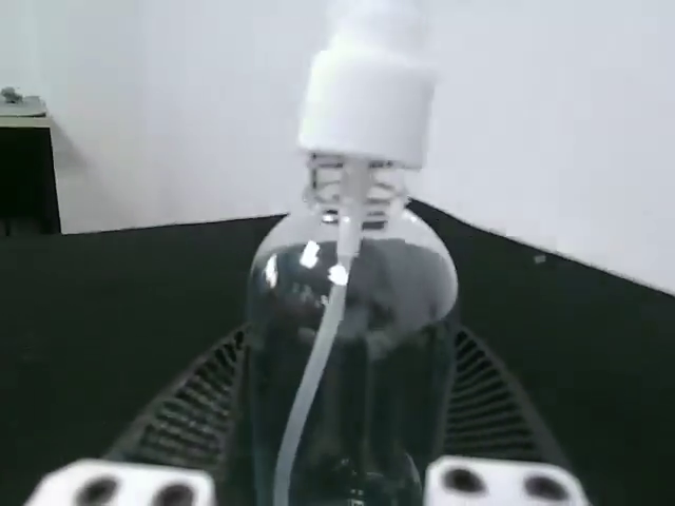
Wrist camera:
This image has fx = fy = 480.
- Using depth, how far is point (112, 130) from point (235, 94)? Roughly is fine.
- It's about 34 inches.
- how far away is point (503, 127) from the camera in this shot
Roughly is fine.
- About 17 inches.
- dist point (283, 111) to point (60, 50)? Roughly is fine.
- They're about 47 inches apart.
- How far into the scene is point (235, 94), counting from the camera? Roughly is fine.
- That's 35 inches.
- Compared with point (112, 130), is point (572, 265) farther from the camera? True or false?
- False.
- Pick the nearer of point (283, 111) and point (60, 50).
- Point (283, 111) sits closer.
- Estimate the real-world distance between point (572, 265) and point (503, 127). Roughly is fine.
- Around 6 inches, point to point.
